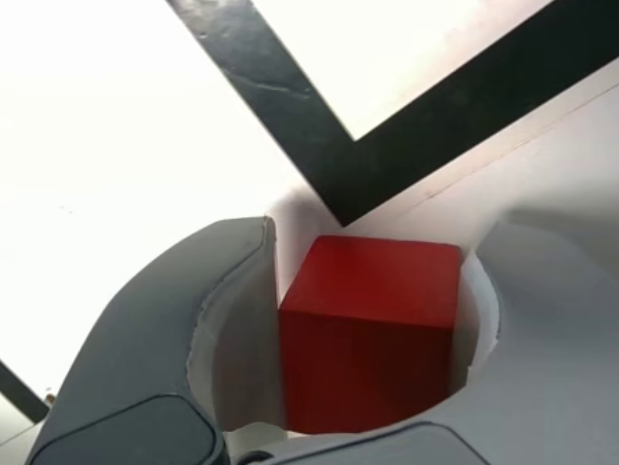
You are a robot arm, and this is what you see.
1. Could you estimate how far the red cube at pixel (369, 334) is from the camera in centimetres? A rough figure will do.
12
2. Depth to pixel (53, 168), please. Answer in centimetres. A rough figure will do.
18
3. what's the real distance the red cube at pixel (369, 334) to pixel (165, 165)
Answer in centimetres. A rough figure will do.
8
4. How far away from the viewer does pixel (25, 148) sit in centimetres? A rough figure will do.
17
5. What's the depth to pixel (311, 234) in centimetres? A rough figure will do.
16
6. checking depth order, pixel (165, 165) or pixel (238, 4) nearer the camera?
pixel (238, 4)
